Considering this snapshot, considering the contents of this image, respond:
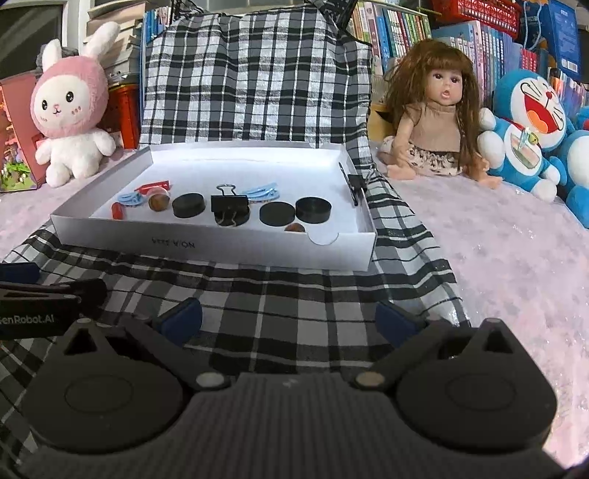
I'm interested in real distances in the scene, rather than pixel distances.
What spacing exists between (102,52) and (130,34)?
0.097m

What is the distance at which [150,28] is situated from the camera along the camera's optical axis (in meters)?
0.356

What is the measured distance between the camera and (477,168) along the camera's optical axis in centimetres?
36.7

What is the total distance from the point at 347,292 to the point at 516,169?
0.422m

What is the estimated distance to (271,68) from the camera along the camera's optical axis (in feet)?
1.297

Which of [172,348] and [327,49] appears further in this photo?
[327,49]

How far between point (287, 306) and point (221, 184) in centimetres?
20.4

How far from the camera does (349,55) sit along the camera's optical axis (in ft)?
1.224

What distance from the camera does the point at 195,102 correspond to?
15.96 inches

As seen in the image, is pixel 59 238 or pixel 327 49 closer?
pixel 59 238

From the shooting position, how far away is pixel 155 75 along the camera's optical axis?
0.381 metres

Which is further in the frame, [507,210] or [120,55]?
[120,55]

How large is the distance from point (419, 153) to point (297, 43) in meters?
0.272

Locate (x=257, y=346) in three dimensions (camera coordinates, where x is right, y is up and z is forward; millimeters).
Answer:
(-19, -63, 146)

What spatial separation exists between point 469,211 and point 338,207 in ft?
0.583

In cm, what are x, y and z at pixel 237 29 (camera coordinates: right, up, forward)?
(-9.4, 35.7, 37.3)

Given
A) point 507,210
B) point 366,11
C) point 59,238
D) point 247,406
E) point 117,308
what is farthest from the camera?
point 366,11

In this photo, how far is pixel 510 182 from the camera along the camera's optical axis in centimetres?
36.9

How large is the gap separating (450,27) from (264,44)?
410mm

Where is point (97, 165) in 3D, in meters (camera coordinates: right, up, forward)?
(-0.353, 0.126, 0.398)

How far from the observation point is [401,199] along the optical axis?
0.288m

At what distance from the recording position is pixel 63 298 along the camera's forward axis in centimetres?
12.0

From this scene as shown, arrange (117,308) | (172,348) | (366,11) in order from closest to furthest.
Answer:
(172,348) → (117,308) → (366,11)
